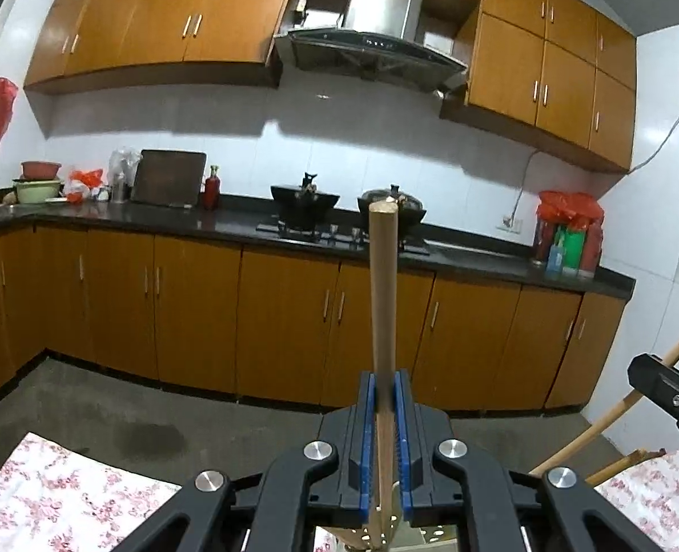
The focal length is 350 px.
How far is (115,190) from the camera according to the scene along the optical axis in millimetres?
1627

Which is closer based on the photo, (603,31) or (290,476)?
(290,476)

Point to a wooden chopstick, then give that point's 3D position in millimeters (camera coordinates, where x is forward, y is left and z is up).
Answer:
(382, 293), at (94, -12, -5)

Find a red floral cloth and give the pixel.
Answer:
(44,510)

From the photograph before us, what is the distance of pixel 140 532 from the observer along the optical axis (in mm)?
47

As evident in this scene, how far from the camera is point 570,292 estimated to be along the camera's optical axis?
1390mm

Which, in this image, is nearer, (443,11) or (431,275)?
(431,275)

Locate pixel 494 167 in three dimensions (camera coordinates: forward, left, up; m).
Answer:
(1.796, -0.863, 0.627)

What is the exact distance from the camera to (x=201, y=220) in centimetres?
142.0

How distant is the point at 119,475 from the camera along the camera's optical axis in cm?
31.7

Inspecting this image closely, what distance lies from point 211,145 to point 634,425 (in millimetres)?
2662

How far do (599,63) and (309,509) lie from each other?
7.397 ft

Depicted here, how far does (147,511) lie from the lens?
0.928ft

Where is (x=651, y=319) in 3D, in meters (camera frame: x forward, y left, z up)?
(1.238, -1.543, -0.200)

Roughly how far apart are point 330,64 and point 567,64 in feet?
4.046

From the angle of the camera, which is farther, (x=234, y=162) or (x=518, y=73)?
(x=234, y=162)

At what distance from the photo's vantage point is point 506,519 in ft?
0.159

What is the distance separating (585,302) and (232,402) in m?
1.737

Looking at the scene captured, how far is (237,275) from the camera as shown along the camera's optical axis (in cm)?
130.5
